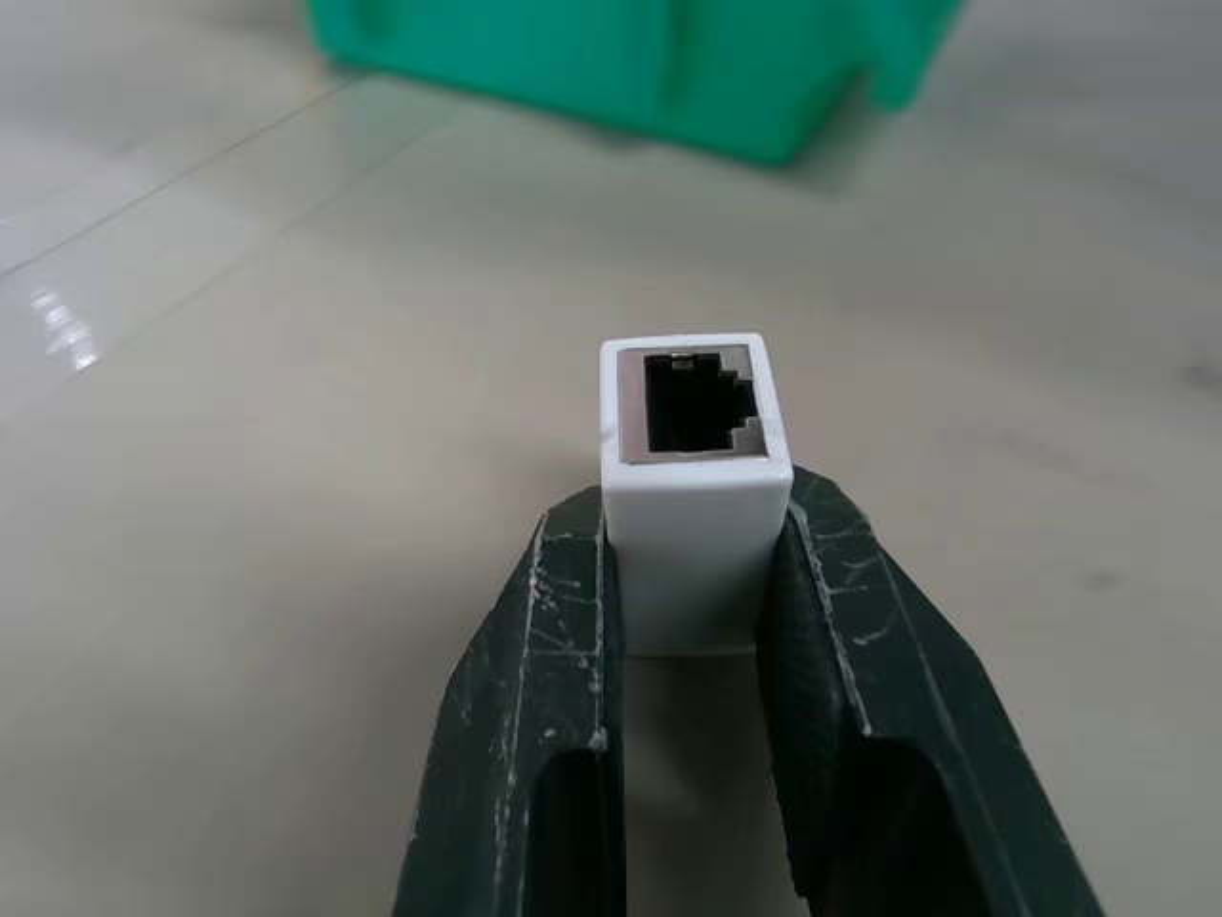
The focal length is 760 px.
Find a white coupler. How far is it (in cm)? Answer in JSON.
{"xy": [692, 480], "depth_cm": 7.2}
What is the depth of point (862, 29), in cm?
13.8
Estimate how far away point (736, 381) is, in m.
0.082
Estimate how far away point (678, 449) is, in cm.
8.9
